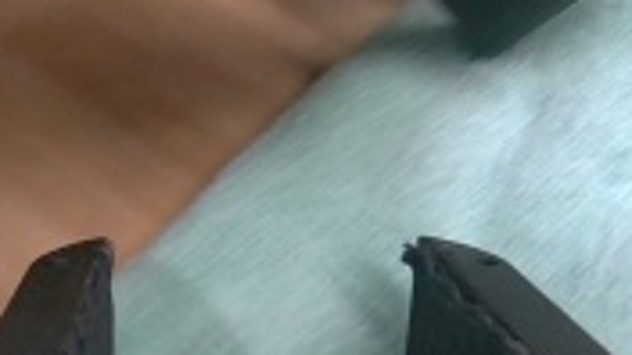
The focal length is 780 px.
A string stretched from pixel (195, 317) to pixel (66, 195) would measure 42 mm.
For pixel (371, 105) versus pixel (195, 317), closer to the camera is pixel (195, 317).
The picture puts pixel (228, 145) at a depth of 134 mm.
The distance from pixel (569, 123) to pixel (228, 145) is 55 mm.
Comparing how far pixel (213, 37) and pixel (615, 310) are from the camera, the nearer is pixel (615, 310).
Relative to the camera, pixel (66, 195) sits at a depth of 124 mm.
Looking through the camera, pixel (569, 123) is about 134 mm away.
